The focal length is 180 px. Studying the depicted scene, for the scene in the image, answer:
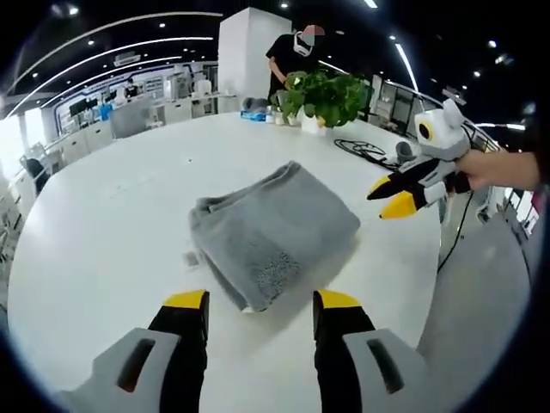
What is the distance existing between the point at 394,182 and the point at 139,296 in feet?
1.24

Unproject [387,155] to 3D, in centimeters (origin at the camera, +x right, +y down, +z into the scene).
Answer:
(43.7, -20.3, 55.7)

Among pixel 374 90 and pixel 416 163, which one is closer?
pixel 416 163

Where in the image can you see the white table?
(103, 215)

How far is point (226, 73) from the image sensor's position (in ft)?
8.93

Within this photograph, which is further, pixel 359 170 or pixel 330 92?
pixel 330 92

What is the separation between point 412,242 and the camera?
264 millimetres

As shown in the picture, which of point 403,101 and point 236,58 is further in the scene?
point 403,101

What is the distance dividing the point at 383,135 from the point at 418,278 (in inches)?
48.24

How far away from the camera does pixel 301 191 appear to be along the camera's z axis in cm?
25.3

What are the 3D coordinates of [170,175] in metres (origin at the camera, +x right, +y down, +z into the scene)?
(-0.231, -0.081, 0.374)

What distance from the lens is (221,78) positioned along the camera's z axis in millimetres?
2889

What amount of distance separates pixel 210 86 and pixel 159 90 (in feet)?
10.32

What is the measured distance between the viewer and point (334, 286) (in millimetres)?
199

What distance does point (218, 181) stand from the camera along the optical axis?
0.36 m

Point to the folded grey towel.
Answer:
(271, 230)

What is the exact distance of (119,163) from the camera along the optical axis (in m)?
0.43

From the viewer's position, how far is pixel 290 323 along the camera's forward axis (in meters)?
0.16

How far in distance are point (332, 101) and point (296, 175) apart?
0.48 m
